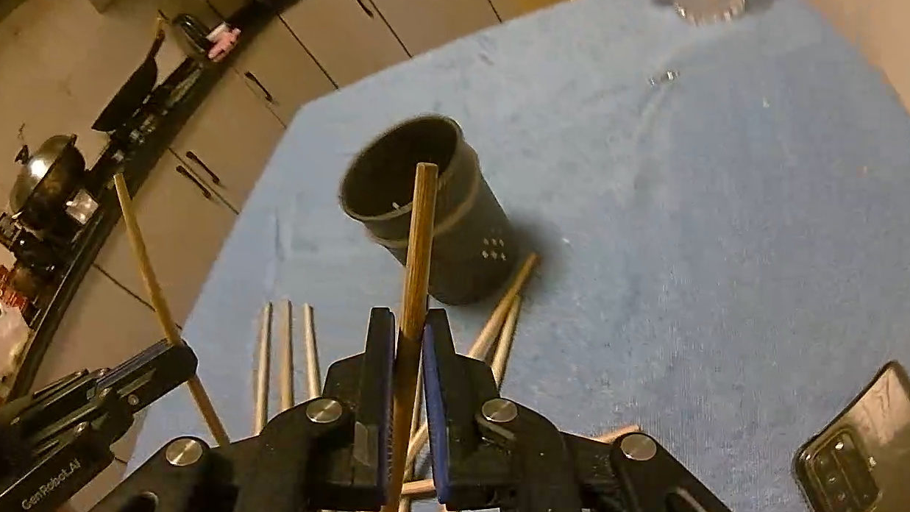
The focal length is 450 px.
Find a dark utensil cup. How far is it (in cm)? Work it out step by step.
Pixel: (476, 248)
Opposite edges: (374, 140), (507, 273)
Span in the image = √((507 - 374)² + (273 - 140)²) = 188 px
Physical span ≈ 12.1 cm
Distance = focal length · physical span / span in the image = 450 · 12.1 / 188 = 29.0 cm
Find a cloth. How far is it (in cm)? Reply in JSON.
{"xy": [746, 228], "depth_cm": 20.8}
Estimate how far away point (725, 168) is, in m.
0.240
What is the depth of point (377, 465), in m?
0.070
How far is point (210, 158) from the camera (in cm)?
123.9
